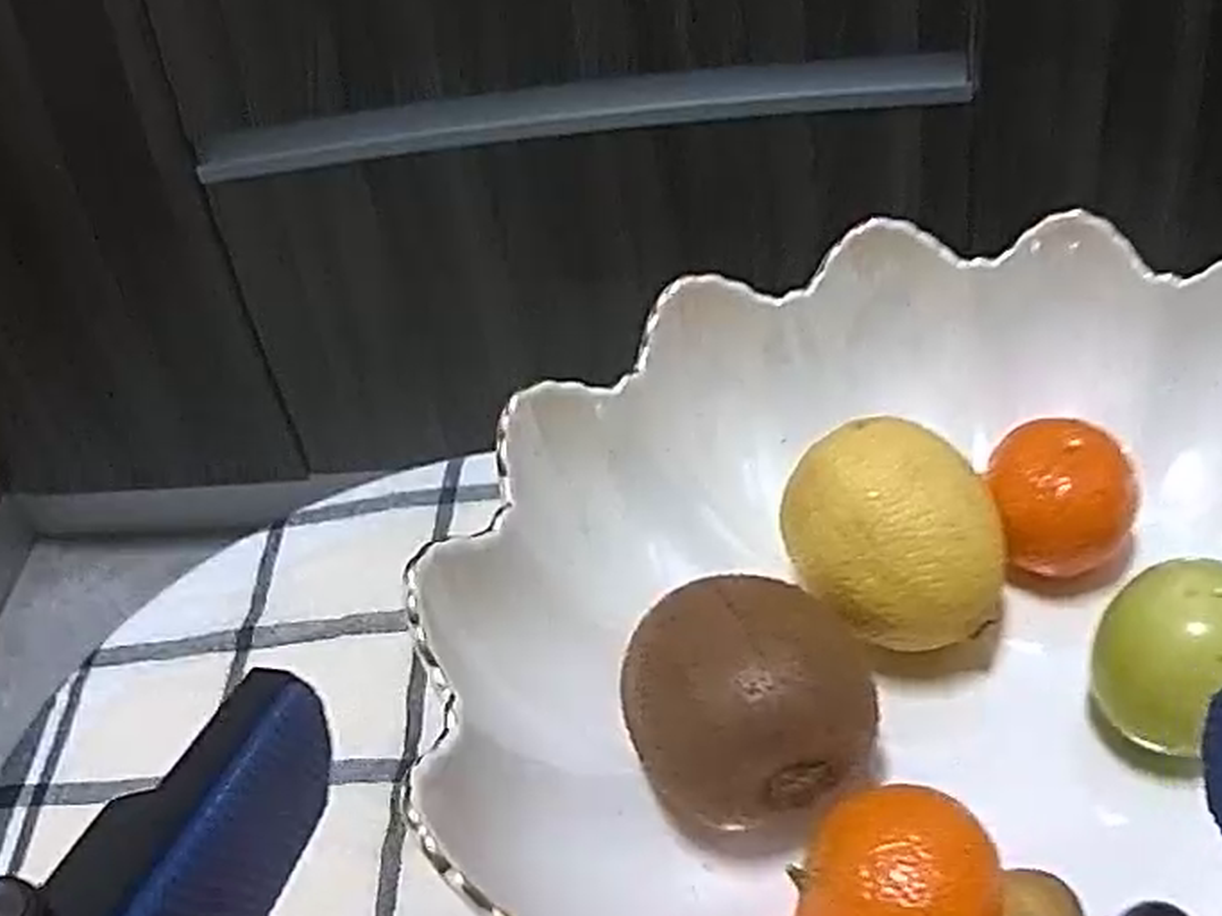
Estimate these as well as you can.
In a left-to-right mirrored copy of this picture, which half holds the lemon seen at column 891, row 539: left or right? left
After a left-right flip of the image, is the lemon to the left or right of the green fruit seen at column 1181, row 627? right
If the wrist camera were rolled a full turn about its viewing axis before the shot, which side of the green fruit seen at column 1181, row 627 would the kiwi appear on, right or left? left
